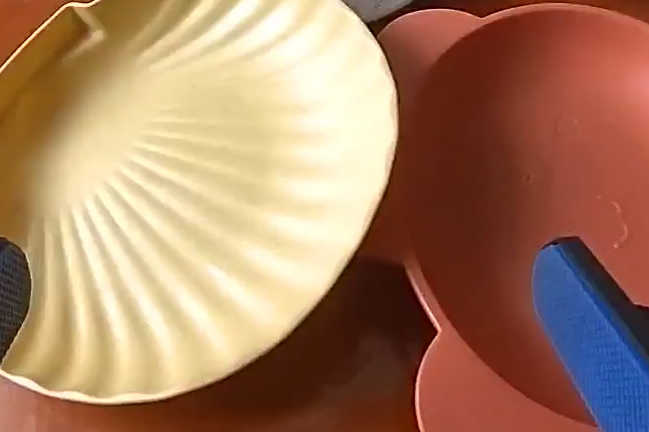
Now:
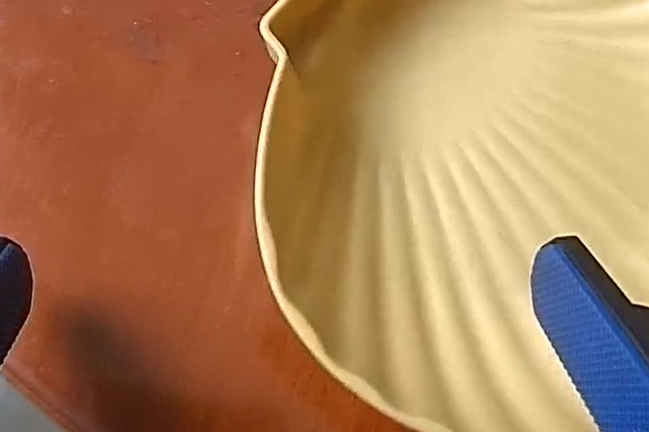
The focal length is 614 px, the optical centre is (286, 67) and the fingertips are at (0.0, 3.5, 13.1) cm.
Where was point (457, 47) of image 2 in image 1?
[105, 118]
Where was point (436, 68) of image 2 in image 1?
[87, 138]
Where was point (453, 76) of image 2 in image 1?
[100, 140]
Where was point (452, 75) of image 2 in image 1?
[99, 139]
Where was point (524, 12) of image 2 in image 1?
[158, 74]
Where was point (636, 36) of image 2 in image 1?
[248, 59]
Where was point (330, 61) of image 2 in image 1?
[2, 161]
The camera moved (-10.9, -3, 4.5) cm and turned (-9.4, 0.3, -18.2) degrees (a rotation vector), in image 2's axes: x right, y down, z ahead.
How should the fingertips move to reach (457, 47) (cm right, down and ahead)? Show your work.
Same point in image 1: (105, 118)
Lens distortion: small
Without the rotation = (105, 118) rotated by (9.4, -0.3, 18.2) degrees = (109, -42)
Parallax in x = 109 - 457 = -348 px
Pixels from centre = 109 - 286 = -177 px
Depth = (focal length * move right - pixels from centre * move ahead) / parallax = (614 * (-10.9) - (-177) * 4.5) / (-348) = (-6692.6 - (-796.5)) / (-348) = -5896.1 / (-348) = 16.9 cm
Right of the camera = (x - centre x) * depth / focal length = (457 - 286) * 16.9 / 614 = 4.7 cm
Down from the camera = (y - centre y) * depth / focal length = (47 - 67) * 16.9 / 614 = -0.6 cm
From the fingertips = (right, down, depth) - fingertips = (4.7, -0.6, 16.9) - (0.0, 3.5, 13.1) = (4.7, -4.1, 3.8) cm
Would the fingertips close on that exact spot? no
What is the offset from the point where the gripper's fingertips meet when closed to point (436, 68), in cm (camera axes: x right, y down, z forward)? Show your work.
Same point in image 1: (87, 138)
Lens distortion: small
Without the rotation = (87, 138) rotated by (9.4, -0.3, 18.2) degrees = (87, -28)
Parallax in x = 87 - 436 = -349 px
Pixels from centre = 87 - 286 = -199 px
Depth = (focal length * move right - pixels from centre * move ahead) / parallax = (614 * (-10.9) - (-199) * 4.5) / (-349) = (-6692.6 - (-895.5)) / (-349) = -5797.1 / (-349) = 16.6 cm
Right of the camera = (x - centre x) * depth / focal length = (436 - 286) * 16.6 / 614 = 4.1 cm
Down from the camera = (y - centre y) * depth / focal length = (68 - 67) * 16.6 / 614 = 0.0 cm
From the fingertips = (right, down, depth) - fingertips = (4.1, 0.0, 16.6) - (0.0, 3.5, 13.1) = (4.1, -3.5, 3.5) cm
Would the fingertips close on that exact spot? no
